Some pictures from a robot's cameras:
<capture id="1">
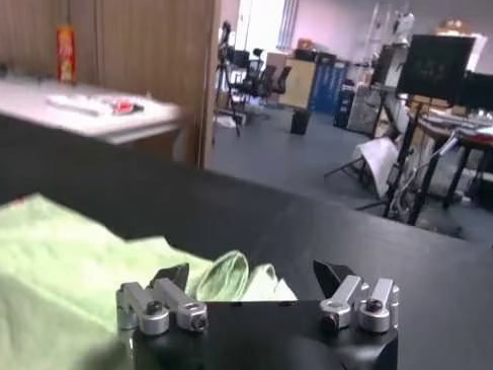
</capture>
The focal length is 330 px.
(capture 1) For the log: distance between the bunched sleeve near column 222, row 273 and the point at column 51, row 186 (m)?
about 0.29 m
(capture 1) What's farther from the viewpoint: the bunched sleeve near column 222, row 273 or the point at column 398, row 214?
the point at column 398, row 214
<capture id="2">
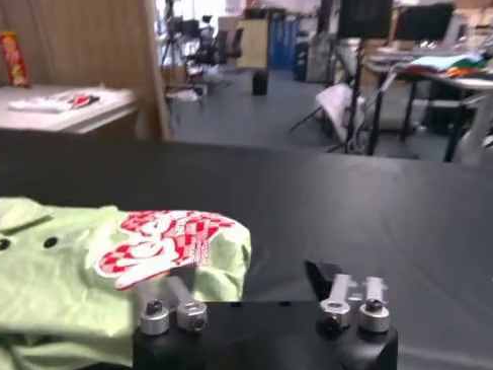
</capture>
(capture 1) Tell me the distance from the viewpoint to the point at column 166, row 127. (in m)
about 1.06 m
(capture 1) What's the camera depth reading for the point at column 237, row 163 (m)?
about 3.33 m
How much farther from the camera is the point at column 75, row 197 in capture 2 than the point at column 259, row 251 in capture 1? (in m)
0.12 m
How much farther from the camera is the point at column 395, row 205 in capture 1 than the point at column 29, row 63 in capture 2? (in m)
0.64 m
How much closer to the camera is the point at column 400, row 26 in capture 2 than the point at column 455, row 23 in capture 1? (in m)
2.53 m
